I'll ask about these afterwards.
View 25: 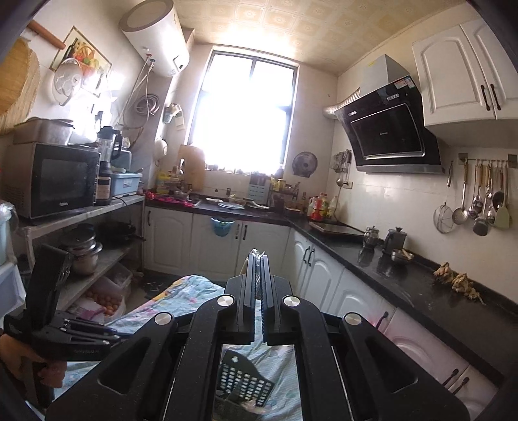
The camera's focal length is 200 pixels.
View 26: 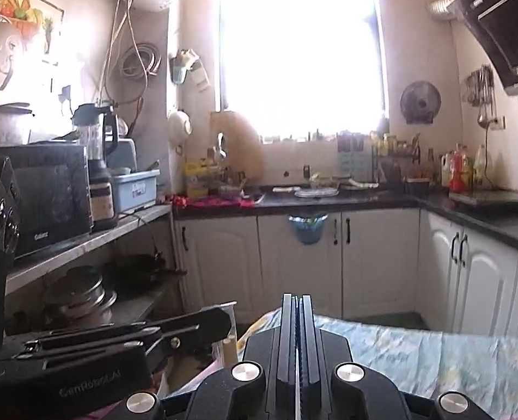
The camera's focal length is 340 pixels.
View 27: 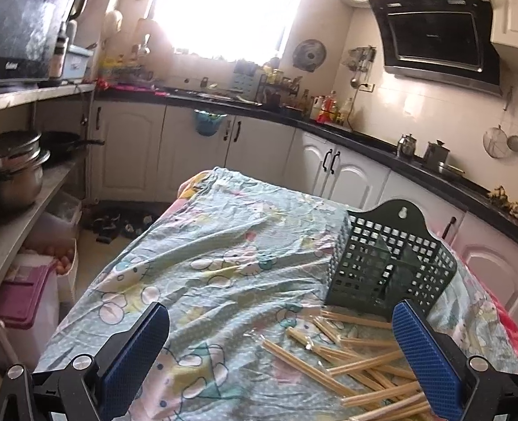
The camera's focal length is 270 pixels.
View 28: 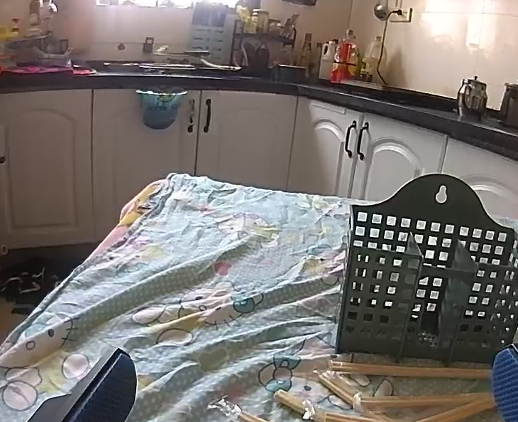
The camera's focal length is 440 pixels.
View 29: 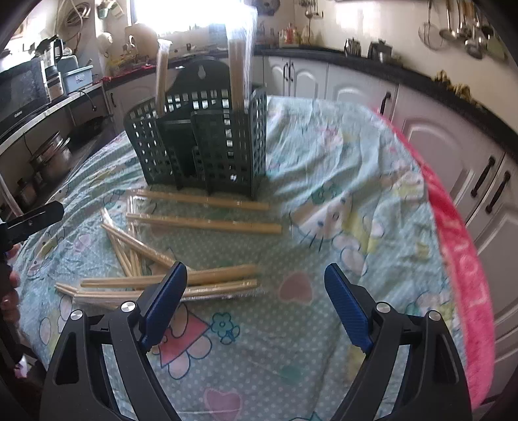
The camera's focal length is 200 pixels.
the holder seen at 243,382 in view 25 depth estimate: 0.3 m
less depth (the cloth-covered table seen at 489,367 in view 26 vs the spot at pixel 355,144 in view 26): The cloth-covered table seen at 489,367 in view 26
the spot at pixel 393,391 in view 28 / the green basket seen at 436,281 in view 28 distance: 0.1 m
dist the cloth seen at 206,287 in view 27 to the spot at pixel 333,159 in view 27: 1.2 m
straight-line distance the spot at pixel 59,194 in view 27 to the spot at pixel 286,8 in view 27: 2.1 m
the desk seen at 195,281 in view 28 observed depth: 0.5 m
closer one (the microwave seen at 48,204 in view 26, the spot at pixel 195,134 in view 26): The microwave seen at 48,204 in view 26
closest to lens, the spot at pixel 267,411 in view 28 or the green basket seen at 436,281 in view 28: The spot at pixel 267,411 in view 28
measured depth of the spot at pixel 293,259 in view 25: 1.5 m
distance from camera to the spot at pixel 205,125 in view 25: 2.0 m
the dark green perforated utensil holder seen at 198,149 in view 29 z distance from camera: 0.2 m
